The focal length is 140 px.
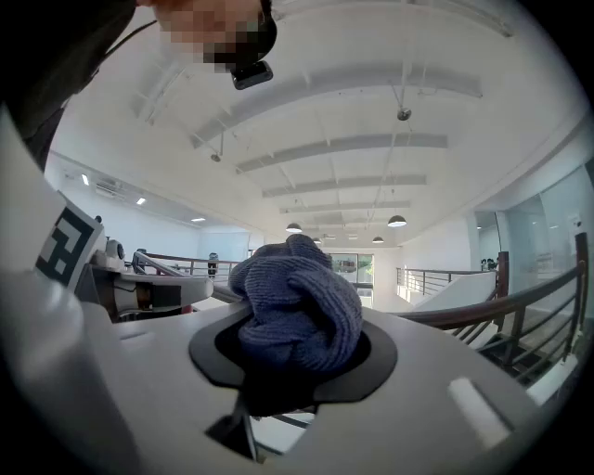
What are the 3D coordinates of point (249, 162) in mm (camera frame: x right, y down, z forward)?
(-1011, -1532, 2745)

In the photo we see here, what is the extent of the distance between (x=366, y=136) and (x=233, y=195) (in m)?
2.964

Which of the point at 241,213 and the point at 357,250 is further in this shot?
the point at 357,250

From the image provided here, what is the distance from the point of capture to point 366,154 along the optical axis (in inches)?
86.87

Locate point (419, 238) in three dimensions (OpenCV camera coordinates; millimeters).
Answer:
(3410, 149, 3086)

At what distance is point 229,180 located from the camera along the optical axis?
2909mm

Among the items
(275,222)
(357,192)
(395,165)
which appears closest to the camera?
(395,165)

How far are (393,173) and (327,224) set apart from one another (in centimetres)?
290.4

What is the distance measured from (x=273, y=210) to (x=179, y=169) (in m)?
2.983

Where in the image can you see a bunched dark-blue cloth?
[295, 301]

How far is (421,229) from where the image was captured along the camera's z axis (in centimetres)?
276.4

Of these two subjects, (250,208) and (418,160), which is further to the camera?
(250,208)

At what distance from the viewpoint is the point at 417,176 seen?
93.59 inches

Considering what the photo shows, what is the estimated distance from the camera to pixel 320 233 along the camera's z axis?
5773 mm

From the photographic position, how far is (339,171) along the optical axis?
2785 millimetres

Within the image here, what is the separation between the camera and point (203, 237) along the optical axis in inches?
220.61

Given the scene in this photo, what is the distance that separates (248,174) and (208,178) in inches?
38.52

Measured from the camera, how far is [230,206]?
3.058m
